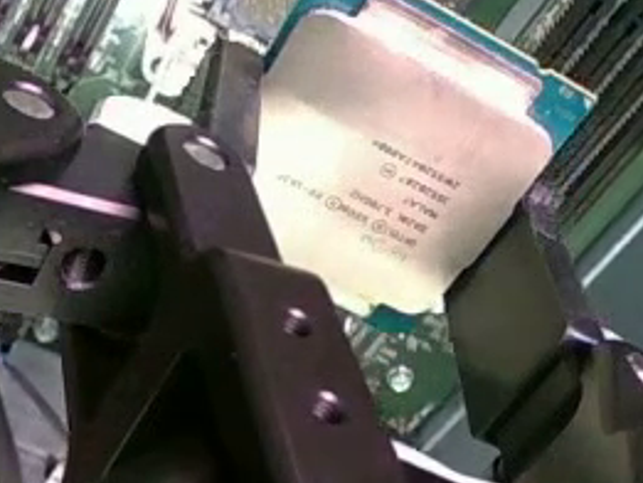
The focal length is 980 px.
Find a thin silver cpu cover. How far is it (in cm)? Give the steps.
Location: (410, 124)
Edge pixels: (264, 80), (502, 220)
Size in the image = √((502 − 264)² + (220 − 80)²) = 276 px
Real size ≈ 4.2 cm
Distance from the camera = focal length × real size / size in the image = 980 × 4.2 / 276 = 14.9 cm
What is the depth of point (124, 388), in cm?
9.8
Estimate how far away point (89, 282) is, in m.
0.108
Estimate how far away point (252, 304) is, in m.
0.084
